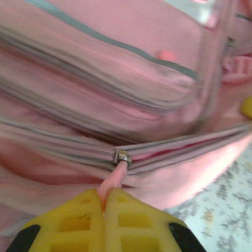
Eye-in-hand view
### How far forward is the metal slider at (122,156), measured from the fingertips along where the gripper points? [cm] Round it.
It's 5 centimeters.

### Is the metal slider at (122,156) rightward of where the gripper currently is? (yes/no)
Yes

